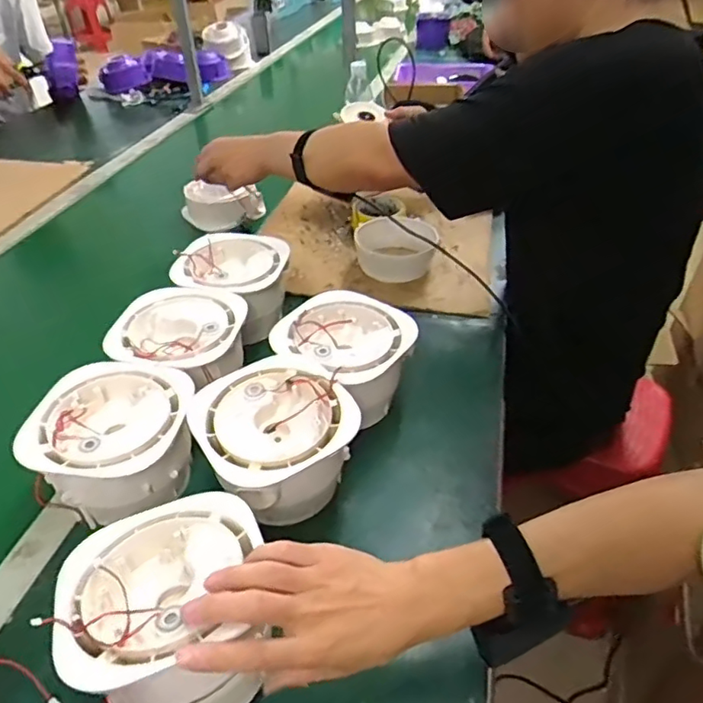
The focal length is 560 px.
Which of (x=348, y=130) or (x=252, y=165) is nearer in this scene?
(x=348, y=130)

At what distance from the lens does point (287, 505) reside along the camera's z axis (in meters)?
0.515

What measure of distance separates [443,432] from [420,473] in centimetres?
6.2

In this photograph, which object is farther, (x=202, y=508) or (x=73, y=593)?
(x=202, y=508)

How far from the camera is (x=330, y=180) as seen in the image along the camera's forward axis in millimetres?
788

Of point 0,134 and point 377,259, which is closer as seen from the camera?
point 377,259

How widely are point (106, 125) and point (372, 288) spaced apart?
4.100ft

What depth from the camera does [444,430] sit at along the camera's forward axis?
624mm

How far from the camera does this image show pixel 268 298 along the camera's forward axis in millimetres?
706

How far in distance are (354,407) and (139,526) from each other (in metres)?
0.203

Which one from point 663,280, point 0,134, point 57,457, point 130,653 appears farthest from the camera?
point 0,134

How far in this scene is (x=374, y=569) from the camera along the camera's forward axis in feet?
1.244

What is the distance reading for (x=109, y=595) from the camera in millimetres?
382

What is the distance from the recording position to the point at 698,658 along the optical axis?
71.7 centimetres

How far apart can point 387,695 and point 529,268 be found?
0.669 meters

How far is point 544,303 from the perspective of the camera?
35.32 inches

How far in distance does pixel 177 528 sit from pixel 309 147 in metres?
0.553

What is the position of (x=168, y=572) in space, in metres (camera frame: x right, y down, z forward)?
(-0.138, 0.167, 0.422)

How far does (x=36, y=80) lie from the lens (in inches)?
67.44

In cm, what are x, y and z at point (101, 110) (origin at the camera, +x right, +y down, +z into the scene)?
(-73.2, -70.8, 163.9)

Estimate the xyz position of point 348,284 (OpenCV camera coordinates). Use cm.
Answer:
(-0.4, -10.1, 84.8)

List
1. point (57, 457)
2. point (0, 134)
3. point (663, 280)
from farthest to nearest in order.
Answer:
1. point (0, 134)
2. point (663, 280)
3. point (57, 457)

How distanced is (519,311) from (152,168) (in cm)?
125.9
